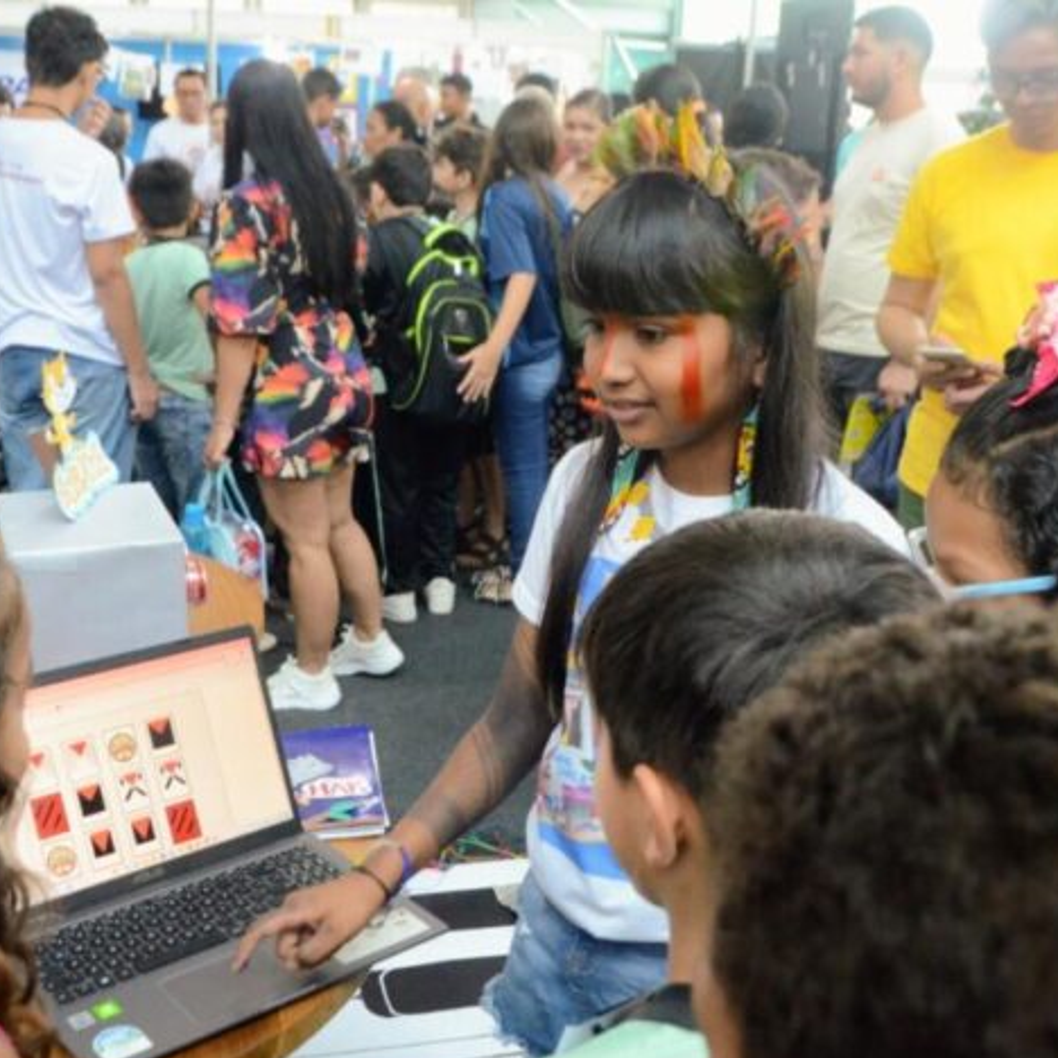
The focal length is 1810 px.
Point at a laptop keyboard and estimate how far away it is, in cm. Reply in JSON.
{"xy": [172, 923], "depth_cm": 165.6}
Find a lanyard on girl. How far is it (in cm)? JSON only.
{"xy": [638, 466], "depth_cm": 170.3}
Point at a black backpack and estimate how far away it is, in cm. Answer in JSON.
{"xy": [441, 326], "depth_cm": 365.7}
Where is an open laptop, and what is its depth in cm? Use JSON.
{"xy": [168, 851], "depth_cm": 170.5}
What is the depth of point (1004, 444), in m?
1.425
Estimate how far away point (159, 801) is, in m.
1.706
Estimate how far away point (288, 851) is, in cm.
176.2
